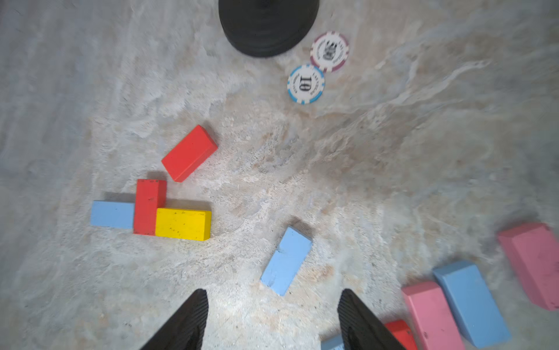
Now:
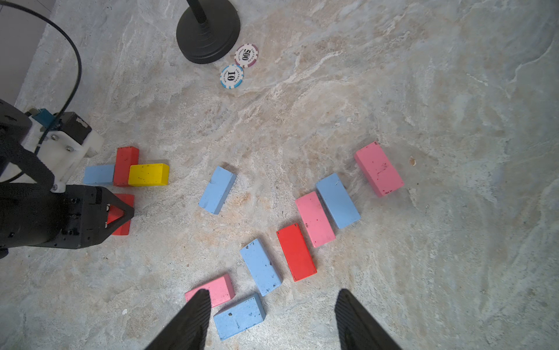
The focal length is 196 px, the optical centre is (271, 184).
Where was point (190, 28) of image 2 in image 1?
[241, 1]
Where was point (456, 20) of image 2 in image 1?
out of view
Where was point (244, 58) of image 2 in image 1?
[327, 56]
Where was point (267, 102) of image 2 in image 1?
[361, 133]
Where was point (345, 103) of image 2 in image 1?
[488, 150]
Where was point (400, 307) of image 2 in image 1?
out of view
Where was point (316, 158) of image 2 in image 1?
[435, 229]
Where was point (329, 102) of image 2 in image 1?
[462, 145]
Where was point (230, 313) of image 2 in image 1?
out of view
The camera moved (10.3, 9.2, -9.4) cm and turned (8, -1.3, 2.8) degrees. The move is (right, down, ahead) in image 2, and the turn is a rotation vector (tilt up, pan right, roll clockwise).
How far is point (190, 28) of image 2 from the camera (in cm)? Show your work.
In image 1: (241, 1)
Lens distortion: small, but non-square pixels can throw off triangulation
Estimated depth ≈ 33.4 cm
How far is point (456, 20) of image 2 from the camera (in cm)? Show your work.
In image 1: out of view, so can't triangulate
Estimated depth ≈ 26.4 cm
